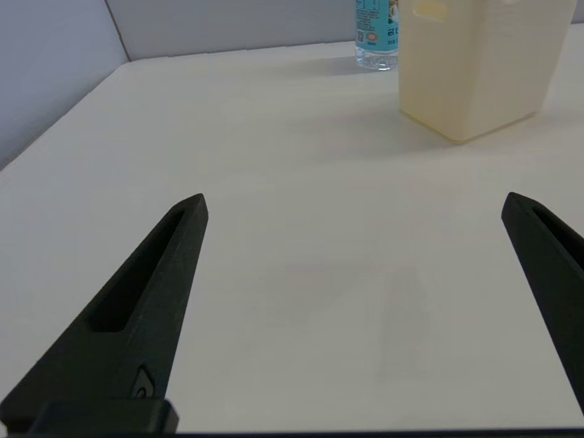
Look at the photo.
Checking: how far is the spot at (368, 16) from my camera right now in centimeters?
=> The range from the camera to the spot at (368, 16) is 45.0 cm.
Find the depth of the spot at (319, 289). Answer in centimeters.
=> Relative to the camera, the spot at (319, 289) sits at a depth of 23.0 cm.
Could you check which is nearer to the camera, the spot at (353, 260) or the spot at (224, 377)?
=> In the depth comparison of the spot at (353, 260) and the spot at (224, 377), the closer one is the spot at (224, 377).
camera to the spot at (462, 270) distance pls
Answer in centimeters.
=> The spot at (462, 270) appears at a camera distance of 22.5 cm.
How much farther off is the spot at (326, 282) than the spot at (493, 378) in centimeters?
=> Taking the spot at (493, 378) as the reference, the spot at (326, 282) is farther away by 6.1 cm.
